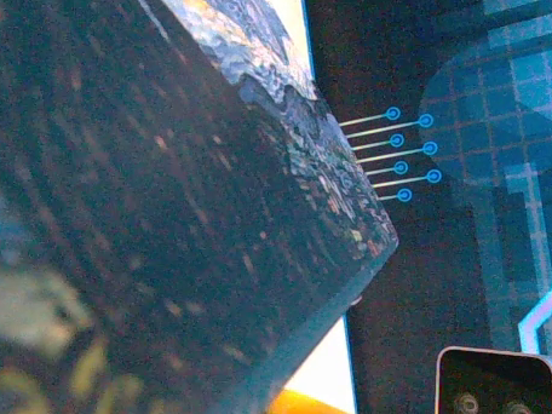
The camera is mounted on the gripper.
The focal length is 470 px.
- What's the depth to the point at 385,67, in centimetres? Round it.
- Around 66 cm
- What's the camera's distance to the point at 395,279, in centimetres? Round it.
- Around 63 cm
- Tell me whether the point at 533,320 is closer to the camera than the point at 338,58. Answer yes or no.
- Yes
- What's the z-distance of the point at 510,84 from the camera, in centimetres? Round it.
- Around 61 cm
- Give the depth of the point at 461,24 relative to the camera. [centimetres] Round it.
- Around 63 cm
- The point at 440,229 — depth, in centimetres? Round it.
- Around 62 cm
